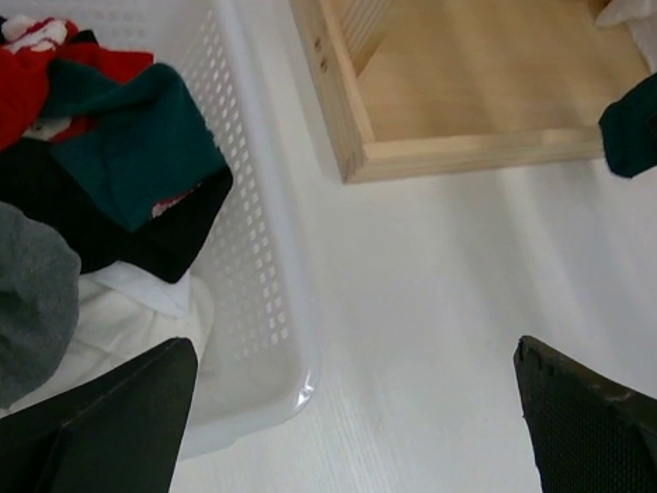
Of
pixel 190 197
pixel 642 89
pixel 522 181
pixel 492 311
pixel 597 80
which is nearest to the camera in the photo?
pixel 190 197

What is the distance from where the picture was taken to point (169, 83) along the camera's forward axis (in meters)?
0.366

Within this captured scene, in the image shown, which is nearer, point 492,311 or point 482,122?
point 492,311

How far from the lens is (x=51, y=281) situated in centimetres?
35.1

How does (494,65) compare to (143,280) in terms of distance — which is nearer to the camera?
(143,280)

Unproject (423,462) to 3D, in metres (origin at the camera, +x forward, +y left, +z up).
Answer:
(0.443, -0.079, -0.180)

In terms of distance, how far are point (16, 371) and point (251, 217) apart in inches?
6.93

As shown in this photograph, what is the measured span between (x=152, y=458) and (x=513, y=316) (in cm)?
46.0

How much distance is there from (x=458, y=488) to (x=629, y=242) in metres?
0.359

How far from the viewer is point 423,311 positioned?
492 mm

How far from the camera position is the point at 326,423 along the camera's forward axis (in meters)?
0.427

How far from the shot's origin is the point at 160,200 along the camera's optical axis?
0.364m

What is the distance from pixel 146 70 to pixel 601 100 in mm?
559

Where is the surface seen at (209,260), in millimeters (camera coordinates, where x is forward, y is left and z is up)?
(420, 90, -11)

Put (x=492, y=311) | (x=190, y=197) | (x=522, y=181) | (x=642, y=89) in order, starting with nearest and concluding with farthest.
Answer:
(x=190, y=197) → (x=642, y=89) → (x=492, y=311) → (x=522, y=181)

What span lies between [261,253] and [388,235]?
0.564ft

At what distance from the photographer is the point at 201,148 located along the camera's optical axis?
37.7 centimetres

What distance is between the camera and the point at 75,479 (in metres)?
0.089

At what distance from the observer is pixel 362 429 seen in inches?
17.14

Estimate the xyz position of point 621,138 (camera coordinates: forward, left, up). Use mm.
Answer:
(462, -249, 92)

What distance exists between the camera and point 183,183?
37.1 cm

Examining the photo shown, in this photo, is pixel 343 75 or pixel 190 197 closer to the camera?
pixel 190 197

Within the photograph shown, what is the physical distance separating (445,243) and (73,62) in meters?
0.344
